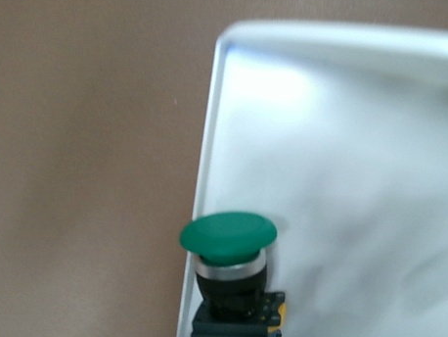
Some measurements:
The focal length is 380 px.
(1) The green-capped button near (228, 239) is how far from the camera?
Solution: 189 millimeters
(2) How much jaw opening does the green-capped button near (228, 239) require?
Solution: 49 millimeters
